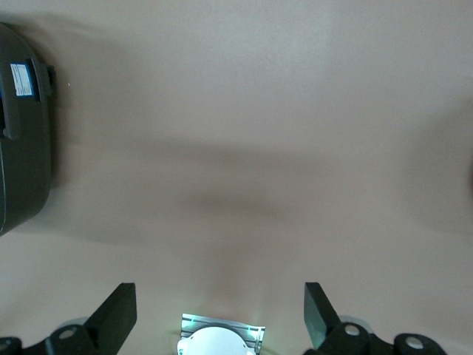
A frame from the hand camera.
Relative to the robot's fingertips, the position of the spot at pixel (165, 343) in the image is lower.
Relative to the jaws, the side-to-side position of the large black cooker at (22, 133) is 30.6 centimeters to the left.
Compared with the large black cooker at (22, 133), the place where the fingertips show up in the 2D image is lower.
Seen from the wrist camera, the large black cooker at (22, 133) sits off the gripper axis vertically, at 10.9 centimeters up.
